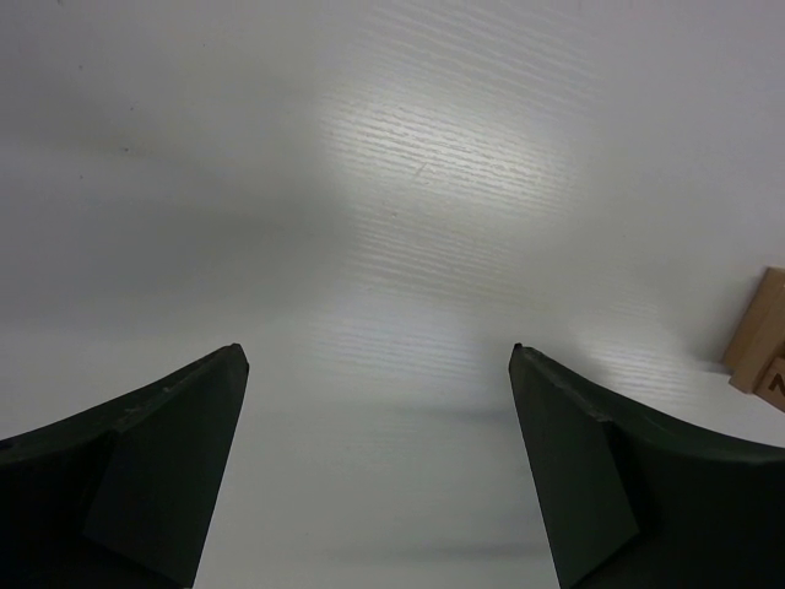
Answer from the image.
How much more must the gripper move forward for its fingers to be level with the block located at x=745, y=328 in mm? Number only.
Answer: 113
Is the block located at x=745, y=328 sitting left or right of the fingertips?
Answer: right
